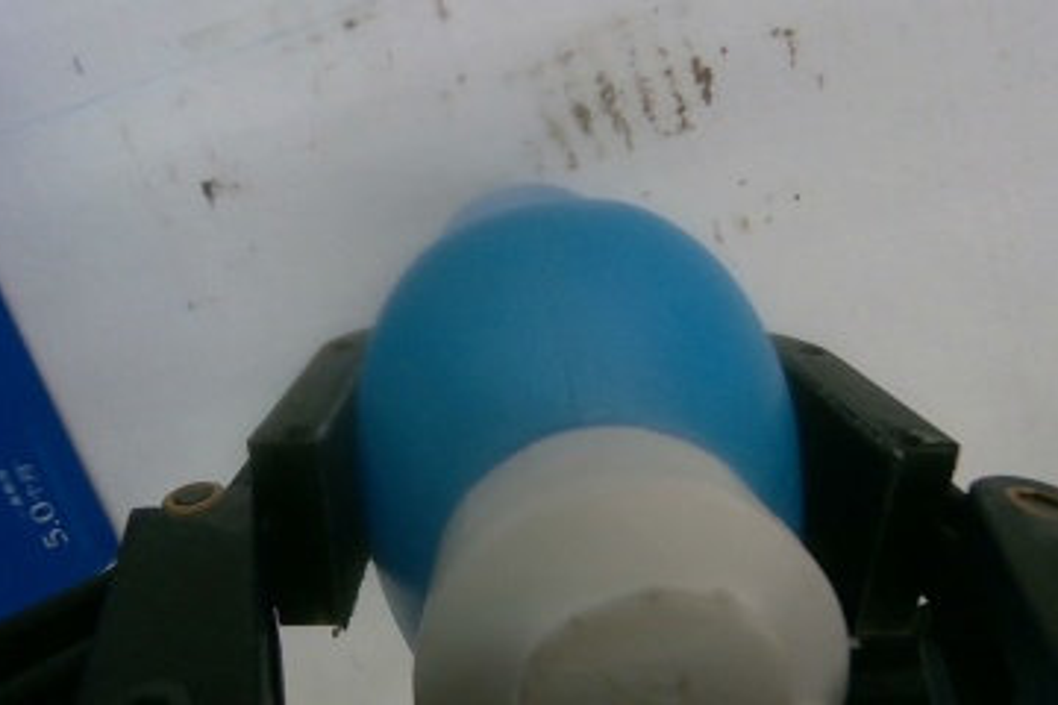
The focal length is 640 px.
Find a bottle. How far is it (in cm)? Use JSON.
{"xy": [580, 477], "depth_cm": 5.7}
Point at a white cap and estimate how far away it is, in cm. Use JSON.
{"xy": [627, 591], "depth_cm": 4.9}
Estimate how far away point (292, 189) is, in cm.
22.7
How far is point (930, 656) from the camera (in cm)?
7.2
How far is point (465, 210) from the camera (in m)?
0.231
